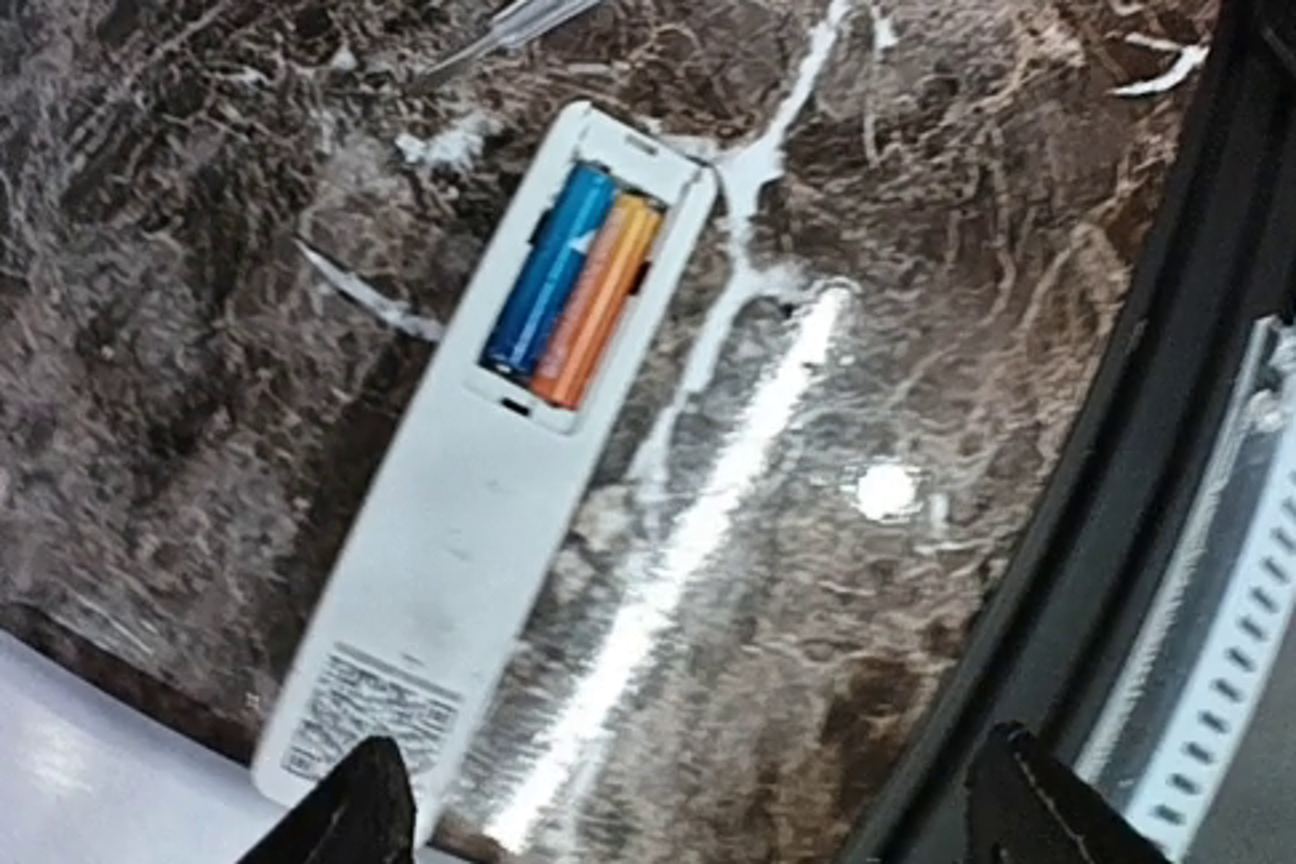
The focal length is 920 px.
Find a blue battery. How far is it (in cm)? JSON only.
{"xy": [545, 286], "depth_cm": 17.1}
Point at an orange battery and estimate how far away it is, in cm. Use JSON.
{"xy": [585, 326], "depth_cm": 17.2}
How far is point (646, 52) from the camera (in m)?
0.21
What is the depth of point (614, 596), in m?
0.19
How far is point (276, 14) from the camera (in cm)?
18.0
